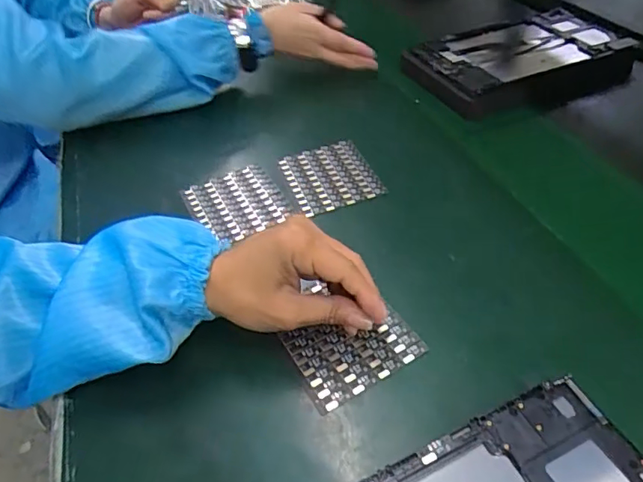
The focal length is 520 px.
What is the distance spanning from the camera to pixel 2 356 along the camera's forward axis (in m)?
0.347

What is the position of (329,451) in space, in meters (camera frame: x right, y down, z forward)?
(0.005, 0.125, 0.307)

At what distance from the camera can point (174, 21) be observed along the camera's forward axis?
0.573m

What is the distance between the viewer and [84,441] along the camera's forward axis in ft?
1.104

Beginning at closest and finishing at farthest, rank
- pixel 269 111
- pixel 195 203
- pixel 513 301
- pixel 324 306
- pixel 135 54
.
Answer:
pixel 324 306 → pixel 513 301 → pixel 195 203 → pixel 135 54 → pixel 269 111

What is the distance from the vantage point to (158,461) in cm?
31.8

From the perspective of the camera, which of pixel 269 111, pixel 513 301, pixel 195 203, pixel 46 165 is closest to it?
pixel 513 301

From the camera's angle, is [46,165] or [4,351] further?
[46,165]

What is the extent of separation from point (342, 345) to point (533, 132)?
0.332 metres

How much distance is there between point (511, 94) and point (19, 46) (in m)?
0.520

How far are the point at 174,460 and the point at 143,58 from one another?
16.23 inches

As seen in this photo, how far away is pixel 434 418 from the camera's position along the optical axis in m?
0.317

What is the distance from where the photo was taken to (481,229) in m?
0.424

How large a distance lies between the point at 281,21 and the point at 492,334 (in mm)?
432

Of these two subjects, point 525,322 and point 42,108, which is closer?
point 525,322

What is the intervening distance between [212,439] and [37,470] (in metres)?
0.948

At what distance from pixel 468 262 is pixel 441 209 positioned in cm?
6.8

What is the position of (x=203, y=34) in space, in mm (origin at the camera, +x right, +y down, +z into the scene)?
(-129, -227, 576)

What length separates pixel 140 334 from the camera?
334 mm

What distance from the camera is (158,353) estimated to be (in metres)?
0.333

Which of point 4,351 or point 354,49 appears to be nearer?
point 4,351

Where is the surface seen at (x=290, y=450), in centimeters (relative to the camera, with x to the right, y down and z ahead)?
(-1.8, 12.6, 31.0)

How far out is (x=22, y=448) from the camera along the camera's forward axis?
3.487 feet
